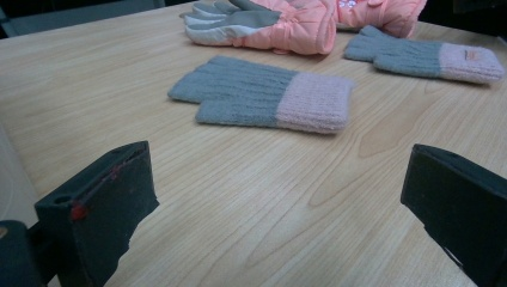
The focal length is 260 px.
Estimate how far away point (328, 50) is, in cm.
30.1
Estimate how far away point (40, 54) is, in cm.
32.5
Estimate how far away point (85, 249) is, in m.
0.06
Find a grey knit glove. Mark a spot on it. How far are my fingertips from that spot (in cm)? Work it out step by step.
Where the fingertips would meet: pixel (275, 160), depth ≈ 11.4 cm
Grey knit glove: pixel (263, 99), depth ≈ 22.4 cm
Ahead = object depth − fingertip depth = 22.4 − 11.4 = 11.0 cm
Right of the fingertips ≈ -0.1 cm
Down from the fingertips ≈ -4.5 cm
Distance = √(ahead² + right² + down²) = √(11.0² + (-0.1)² + (-4.5)²) = 11.9 cm
